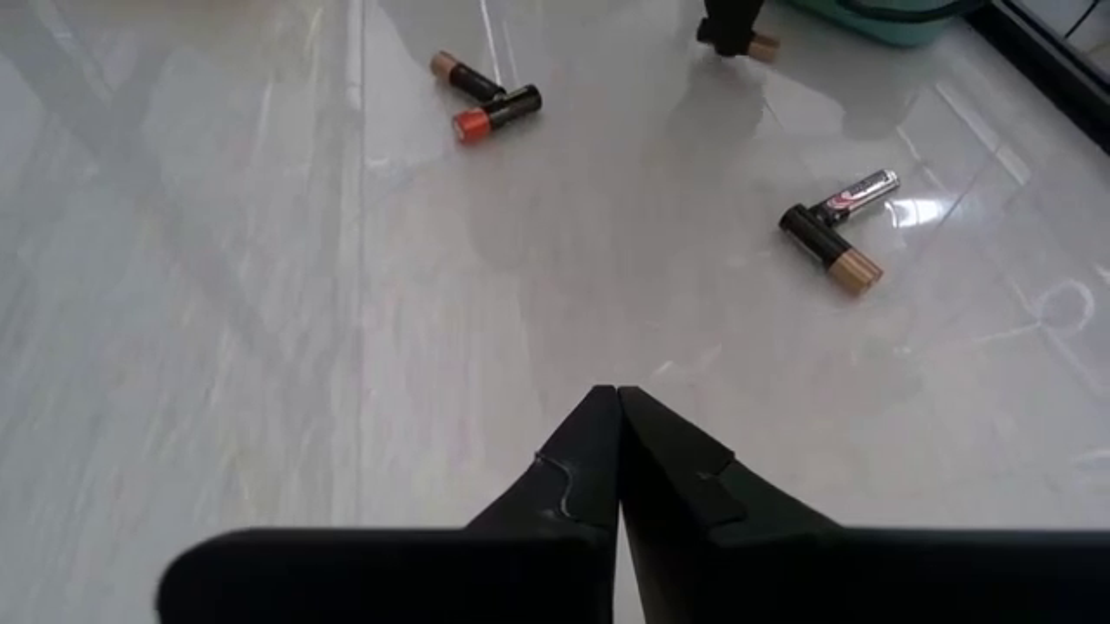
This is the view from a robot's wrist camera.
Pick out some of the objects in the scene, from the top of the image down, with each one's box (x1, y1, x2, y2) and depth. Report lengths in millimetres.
- teal plastic container: [787, 0, 950, 47]; 344 mm
- black and copper battery: [430, 52, 506, 104]; 310 mm
- black and copper battery: [453, 85, 543, 144]; 284 mm
- black and copper battery: [779, 170, 900, 296]; 250 mm
- silver battery: [810, 170, 900, 227]; 259 mm

